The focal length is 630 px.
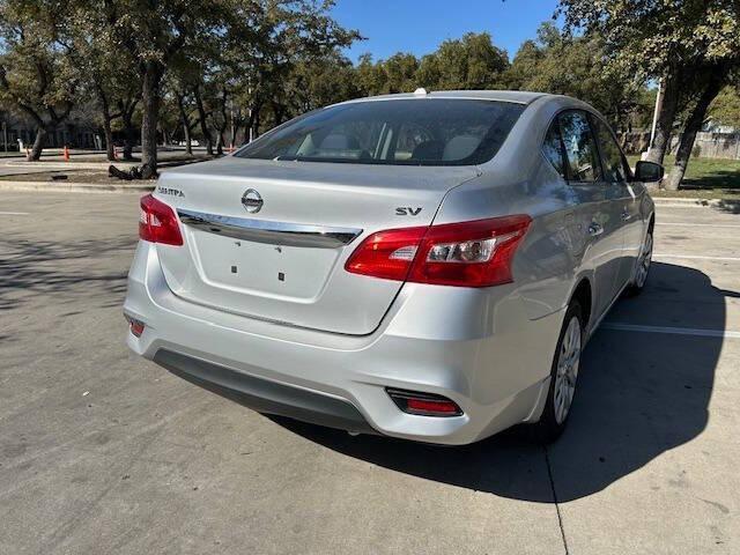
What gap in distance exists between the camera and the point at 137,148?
210ft

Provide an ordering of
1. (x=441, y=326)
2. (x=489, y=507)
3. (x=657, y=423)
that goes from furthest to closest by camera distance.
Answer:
(x=657, y=423)
(x=489, y=507)
(x=441, y=326)

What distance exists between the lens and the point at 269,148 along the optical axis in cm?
351

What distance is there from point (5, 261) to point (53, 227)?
3011 millimetres

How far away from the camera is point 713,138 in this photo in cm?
5953

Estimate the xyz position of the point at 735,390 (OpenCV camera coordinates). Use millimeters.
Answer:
(2276, 701, 3936)

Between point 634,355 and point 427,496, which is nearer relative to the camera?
point 427,496

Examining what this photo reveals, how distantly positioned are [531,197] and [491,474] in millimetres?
1294

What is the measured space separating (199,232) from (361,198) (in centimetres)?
83

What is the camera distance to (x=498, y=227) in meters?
2.39

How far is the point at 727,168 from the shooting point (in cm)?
3197

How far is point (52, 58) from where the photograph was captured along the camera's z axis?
2919 cm

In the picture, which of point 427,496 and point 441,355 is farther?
point 427,496

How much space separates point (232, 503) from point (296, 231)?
3.95 ft

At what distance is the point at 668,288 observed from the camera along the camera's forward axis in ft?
21.5

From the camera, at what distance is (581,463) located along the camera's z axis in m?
3.05

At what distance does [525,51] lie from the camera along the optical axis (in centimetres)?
5638

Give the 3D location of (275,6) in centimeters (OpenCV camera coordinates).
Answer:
(-440, -1266, 2955)

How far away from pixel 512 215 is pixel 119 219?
10135 mm

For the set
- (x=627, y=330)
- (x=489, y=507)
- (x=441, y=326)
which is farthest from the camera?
(x=627, y=330)

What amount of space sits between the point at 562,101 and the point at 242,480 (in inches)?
106

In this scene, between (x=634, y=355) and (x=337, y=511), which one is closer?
(x=337, y=511)

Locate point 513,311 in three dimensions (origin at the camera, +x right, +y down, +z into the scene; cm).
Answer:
(56, 13, 246)
